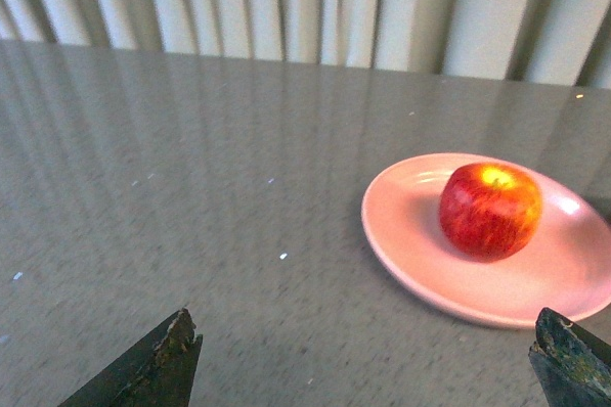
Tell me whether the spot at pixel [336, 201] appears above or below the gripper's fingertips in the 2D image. Above.
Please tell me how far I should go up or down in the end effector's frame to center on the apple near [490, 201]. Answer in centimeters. 5.2 cm down.
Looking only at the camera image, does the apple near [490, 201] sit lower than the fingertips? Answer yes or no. No.
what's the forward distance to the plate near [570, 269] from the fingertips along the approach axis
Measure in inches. ~6.9 in.
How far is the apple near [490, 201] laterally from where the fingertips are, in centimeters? 10.5 cm right.
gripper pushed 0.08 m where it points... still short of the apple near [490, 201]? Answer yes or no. Yes.
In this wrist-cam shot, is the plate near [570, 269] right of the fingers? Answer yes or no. Yes.
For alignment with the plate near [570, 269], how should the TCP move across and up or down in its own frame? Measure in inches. 7.2 in right / 4.5 in down.
